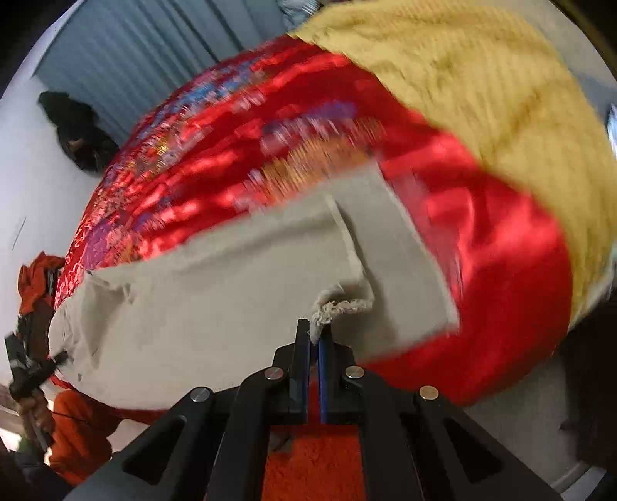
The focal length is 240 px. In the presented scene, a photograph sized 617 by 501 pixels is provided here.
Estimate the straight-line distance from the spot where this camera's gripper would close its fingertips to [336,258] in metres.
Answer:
0.063

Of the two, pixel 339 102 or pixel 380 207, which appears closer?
pixel 380 207

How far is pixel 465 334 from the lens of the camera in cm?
12.4

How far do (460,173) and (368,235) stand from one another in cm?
10.6

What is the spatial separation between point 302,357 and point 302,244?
112 millimetres

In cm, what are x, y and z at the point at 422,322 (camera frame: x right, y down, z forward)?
(7.1, 3.7, 13.8)

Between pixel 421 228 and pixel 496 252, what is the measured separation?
0.204 feet

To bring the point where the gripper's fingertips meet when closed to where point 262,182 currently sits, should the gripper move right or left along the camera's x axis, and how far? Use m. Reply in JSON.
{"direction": "left", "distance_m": 0.060}

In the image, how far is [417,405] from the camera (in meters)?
0.062

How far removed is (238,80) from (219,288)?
0.716m

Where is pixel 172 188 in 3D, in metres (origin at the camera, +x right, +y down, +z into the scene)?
(-0.260, -0.143, 0.372)

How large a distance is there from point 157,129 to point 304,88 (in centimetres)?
69.9

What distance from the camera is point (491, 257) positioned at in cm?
13.4

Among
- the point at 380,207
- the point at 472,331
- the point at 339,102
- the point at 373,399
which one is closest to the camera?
the point at 373,399

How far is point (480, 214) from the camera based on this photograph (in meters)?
0.148

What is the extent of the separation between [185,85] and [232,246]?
1.597 m

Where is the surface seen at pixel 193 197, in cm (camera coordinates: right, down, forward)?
(-18.5, -10.6, 32.9)

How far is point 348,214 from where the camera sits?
19.0cm

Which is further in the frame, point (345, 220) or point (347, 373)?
point (345, 220)

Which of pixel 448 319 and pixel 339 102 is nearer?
pixel 448 319

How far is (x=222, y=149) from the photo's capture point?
1.181 ft

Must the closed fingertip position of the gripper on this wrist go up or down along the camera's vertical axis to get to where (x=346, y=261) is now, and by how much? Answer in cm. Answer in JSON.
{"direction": "up", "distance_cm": 3.9}

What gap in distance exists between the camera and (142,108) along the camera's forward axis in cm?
154.9

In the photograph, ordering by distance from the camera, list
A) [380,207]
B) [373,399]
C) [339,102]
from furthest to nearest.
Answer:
[339,102], [380,207], [373,399]

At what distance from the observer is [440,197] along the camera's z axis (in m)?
0.167

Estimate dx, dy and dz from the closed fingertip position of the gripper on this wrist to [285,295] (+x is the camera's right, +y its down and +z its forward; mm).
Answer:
(-20, -14, 43)

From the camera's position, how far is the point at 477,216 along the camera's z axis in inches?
5.87
